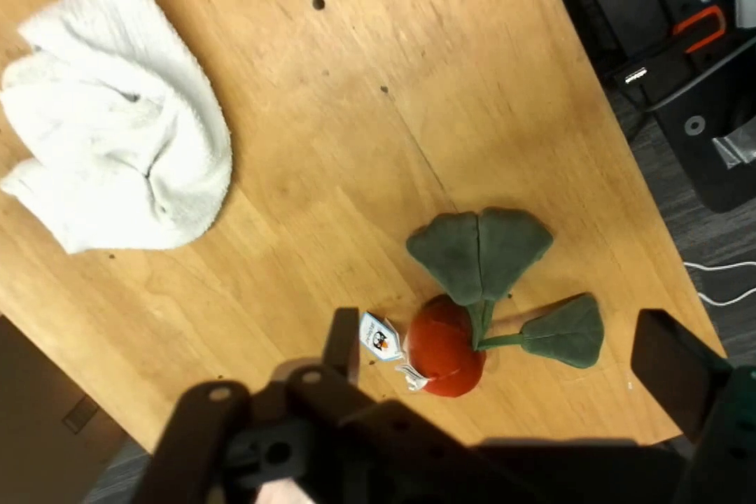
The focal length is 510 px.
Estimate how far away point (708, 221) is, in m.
1.197
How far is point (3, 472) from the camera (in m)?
0.804
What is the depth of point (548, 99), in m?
0.393
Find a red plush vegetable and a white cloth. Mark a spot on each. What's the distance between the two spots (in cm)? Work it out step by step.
Red plush vegetable: pixel (445, 350), depth ≈ 41.2 cm
White cloth: pixel (119, 134), depth ≈ 39.8 cm
Offset in the image plane ≈ 30.6 cm
Depth offset = 41.2 - 39.8 = 1.4 cm
Straight-line distance = sqrt(offset in the image plane^2 + depth offset^2) = sqrt(30.6^2 + 1.4^2) = 30.6 cm
